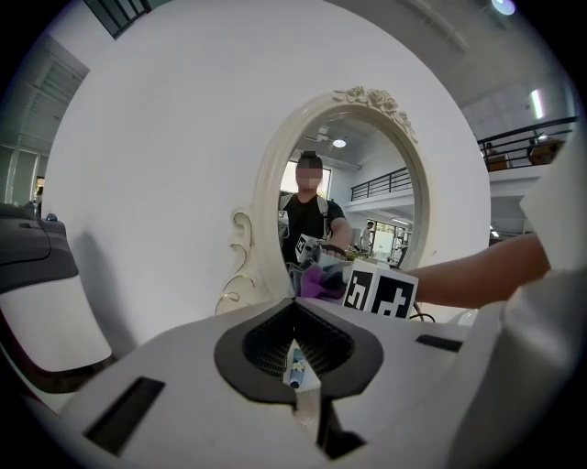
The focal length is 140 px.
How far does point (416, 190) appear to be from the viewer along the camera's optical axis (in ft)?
1.170

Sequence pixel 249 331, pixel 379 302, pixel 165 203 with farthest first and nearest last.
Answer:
pixel 165 203 > pixel 379 302 > pixel 249 331

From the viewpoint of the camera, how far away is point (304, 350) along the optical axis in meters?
0.088

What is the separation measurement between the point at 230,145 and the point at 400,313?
38.7 cm

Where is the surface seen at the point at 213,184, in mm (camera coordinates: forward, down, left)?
(248, -97, 160)

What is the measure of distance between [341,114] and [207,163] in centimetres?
36.2

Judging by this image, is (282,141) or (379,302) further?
(282,141)

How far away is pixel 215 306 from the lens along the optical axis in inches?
10.74

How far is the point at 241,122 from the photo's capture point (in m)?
0.241

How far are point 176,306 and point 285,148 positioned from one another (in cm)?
45.3

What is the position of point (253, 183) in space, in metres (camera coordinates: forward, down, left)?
(0.255, -0.095, 0.076)

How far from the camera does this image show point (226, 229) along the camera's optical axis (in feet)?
0.849

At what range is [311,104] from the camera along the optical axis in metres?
0.252

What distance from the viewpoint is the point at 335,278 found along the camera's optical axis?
271 mm

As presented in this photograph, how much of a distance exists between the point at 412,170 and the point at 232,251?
577 mm

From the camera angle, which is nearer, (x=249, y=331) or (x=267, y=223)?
(x=249, y=331)

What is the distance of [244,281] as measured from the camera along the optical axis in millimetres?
271
